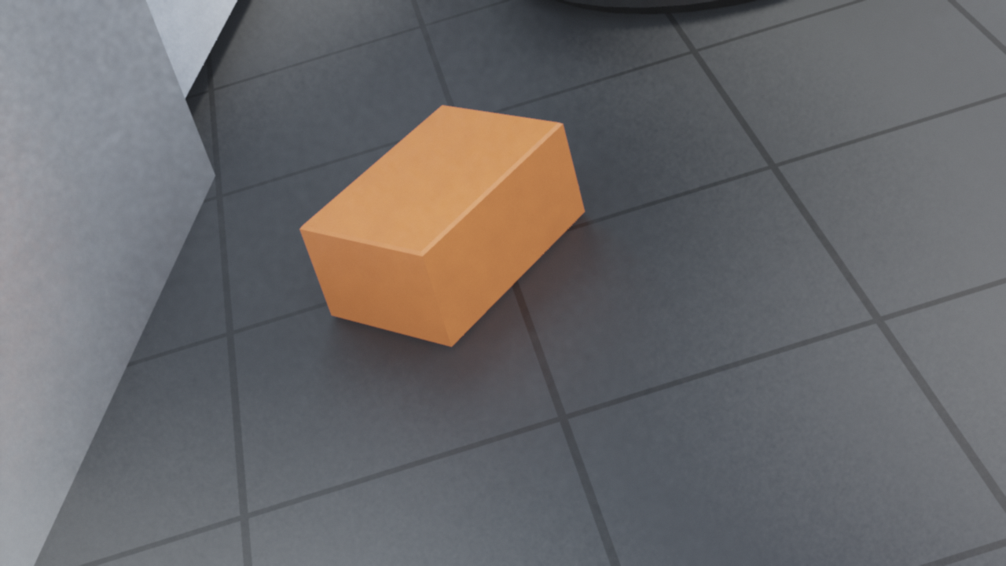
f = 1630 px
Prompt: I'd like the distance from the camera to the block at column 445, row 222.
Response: 11.9 in.

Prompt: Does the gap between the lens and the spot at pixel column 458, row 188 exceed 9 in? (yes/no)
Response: Yes.

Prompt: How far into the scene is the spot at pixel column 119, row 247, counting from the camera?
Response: 13.1 in.

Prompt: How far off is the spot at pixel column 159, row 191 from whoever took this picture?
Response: 14.0 in.

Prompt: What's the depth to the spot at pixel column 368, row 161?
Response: 14.8 in.

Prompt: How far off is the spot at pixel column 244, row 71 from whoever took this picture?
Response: 17.0 in.

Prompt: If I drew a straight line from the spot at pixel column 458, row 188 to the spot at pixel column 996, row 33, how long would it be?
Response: 5.1 in.

